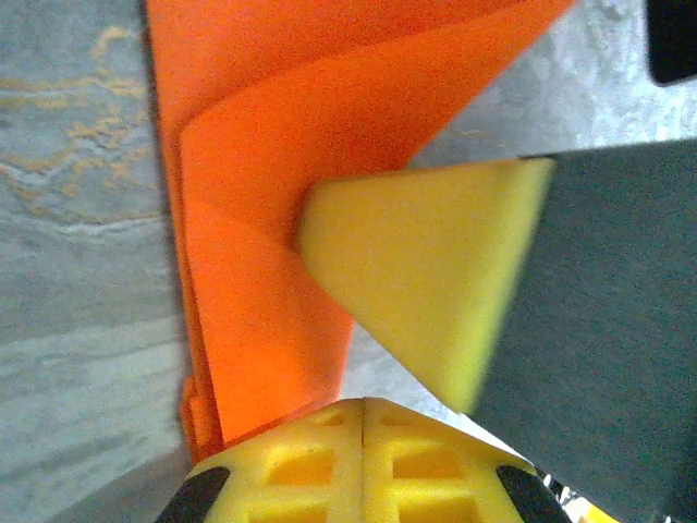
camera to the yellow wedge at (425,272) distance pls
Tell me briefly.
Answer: That's 60 millimetres.
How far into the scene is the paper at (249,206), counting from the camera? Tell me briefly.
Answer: 71 millimetres, roughly.
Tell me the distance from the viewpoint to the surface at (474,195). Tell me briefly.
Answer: Close to 56 millimetres.
